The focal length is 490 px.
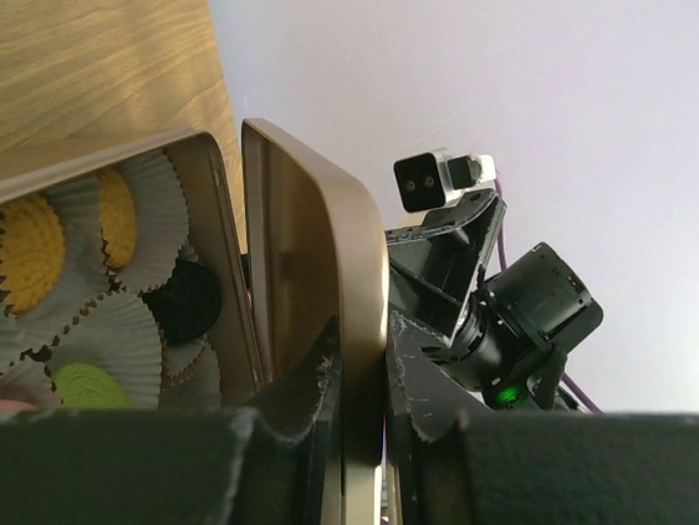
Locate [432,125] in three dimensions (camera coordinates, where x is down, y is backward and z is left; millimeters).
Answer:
(-144, -508, -87)

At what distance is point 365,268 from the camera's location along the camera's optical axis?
0.361ft

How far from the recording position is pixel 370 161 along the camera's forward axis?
1.744ft

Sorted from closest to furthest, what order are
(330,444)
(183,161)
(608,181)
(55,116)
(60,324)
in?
(330,444)
(60,324)
(55,116)
(183,161)
(608,181)

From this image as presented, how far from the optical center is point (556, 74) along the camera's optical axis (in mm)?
476

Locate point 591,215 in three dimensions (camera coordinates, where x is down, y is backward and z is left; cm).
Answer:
(-5.5, -55.4, -28.3)

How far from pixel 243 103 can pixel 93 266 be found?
340 millimetres

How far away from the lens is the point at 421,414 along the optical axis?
0.07 meters

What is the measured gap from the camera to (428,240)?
0.26m

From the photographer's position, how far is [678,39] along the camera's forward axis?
45.4 centimetres

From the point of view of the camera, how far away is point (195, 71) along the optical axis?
379mm

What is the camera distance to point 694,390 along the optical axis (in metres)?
0.69

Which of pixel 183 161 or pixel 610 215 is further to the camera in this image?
pixel 610 215

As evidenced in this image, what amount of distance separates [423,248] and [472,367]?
0.408ft

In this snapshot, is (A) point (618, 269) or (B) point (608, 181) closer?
(B) point (608, 181)

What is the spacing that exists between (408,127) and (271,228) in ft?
1.01

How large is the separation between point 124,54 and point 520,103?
1.225ft

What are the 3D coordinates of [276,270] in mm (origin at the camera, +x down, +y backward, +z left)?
(4, -252, 37)

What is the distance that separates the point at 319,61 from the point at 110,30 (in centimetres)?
24.7

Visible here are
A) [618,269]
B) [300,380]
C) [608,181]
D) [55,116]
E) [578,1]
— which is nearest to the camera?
[300,380]

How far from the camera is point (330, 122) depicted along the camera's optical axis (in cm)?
51.1

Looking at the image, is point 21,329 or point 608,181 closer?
point 21,329

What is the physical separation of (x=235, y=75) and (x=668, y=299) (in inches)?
23.18
